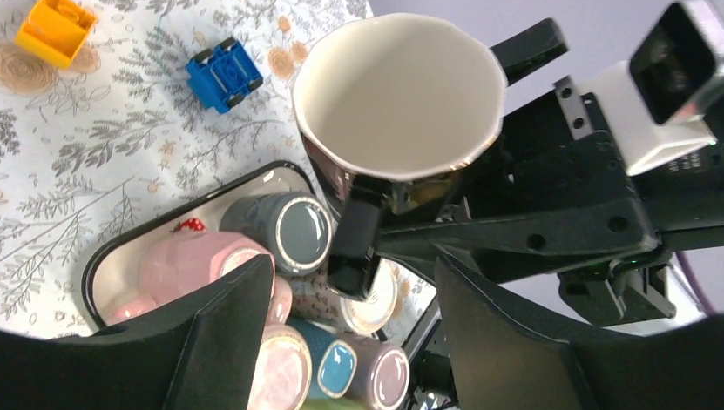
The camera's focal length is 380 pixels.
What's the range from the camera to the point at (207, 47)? 40.6 cm
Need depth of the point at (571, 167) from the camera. 18.6 cm
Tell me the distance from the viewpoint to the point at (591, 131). 19.1 cm
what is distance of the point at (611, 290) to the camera 26.2 cm
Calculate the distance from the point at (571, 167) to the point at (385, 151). 10.0 cm
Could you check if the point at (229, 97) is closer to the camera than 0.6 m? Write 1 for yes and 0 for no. 1
